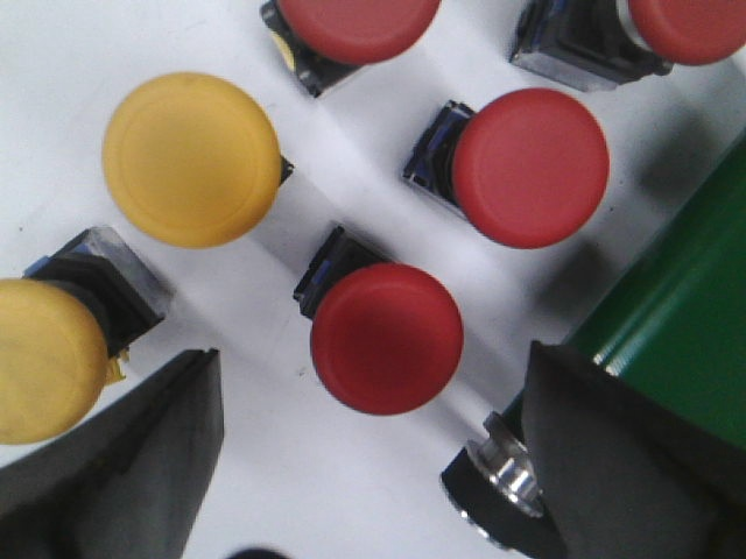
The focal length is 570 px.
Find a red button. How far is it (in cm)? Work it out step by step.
Position in the image: (387, 334)
Edge pixels: (311, 338), (463, 338)
Apparent size = 463 - 311 = 152 px
True size ≈ 3.8 cm
Depth = focal length * true size / apparent size = 570 * 3.8 / 152 = 14.2 cm
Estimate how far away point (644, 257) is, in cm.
16.4
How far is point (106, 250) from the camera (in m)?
0.18
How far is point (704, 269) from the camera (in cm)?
15.6
